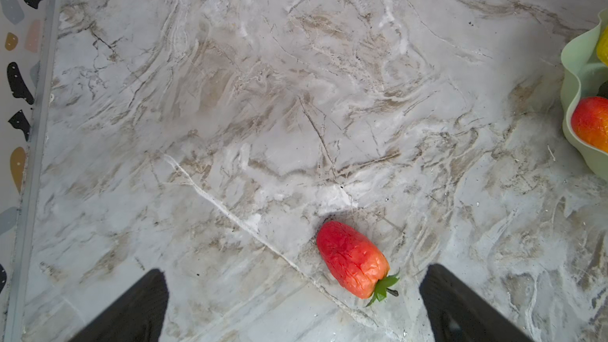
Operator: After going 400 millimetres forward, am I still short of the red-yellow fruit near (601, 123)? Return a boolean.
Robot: false
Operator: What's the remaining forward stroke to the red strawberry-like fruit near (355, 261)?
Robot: about 111 millimetres
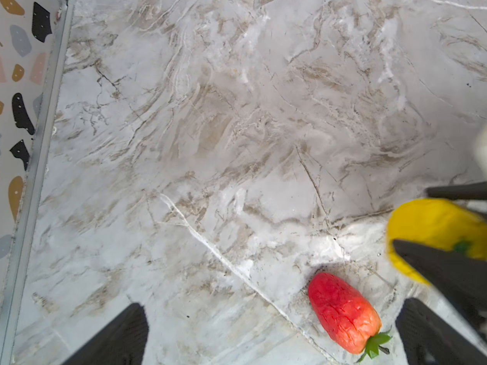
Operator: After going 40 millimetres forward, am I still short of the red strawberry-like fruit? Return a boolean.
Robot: true
